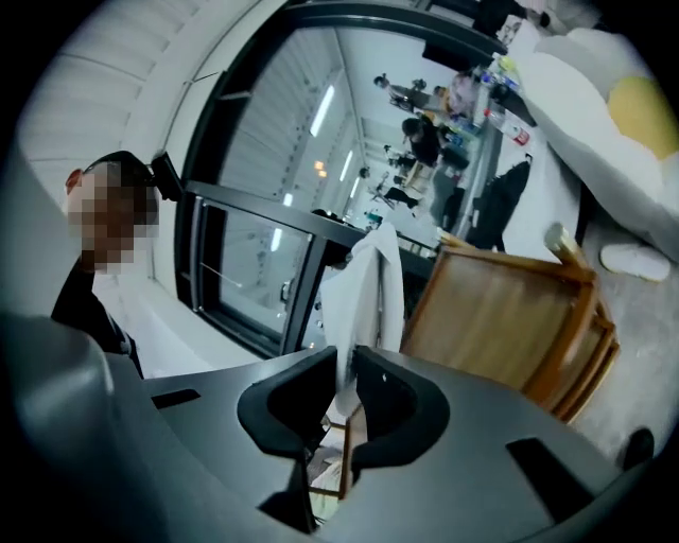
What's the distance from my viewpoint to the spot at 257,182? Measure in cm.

It's roughly 231.6 cm from the lens.

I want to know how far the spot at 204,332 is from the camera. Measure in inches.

The depth is 33.5 in.

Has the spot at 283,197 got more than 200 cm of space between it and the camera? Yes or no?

yes

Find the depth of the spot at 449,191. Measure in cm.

Roughly 95.0 cm from the viewpoint.

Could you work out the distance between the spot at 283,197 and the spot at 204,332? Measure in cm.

About 292.9 cm, straight-line.

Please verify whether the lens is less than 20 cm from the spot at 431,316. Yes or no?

no

